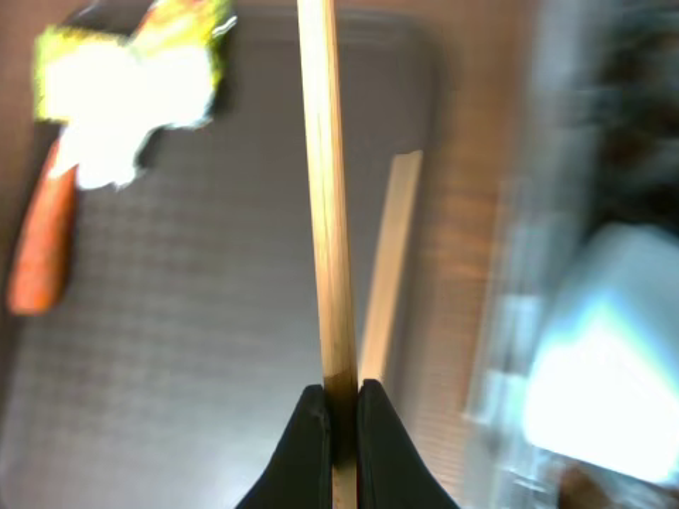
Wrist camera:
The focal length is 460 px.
In this image, the depth of pixel column 51, row 297 is roughly 0.339 meters.
Pixel column 204, row 332 appears at a camera distance of 0.327 meters.
The camera is separated from pixel column 624, row 133 by 0.285 meters.
Pixel column 48, row 65 lies at a distance from pixel column 252, row 386 of about 0.263 meters.
Pixel column 81, row 481 sits 0.329 meters from the camera.
The camera is separated from pixel column 48, row 65 by 0.317 meters.
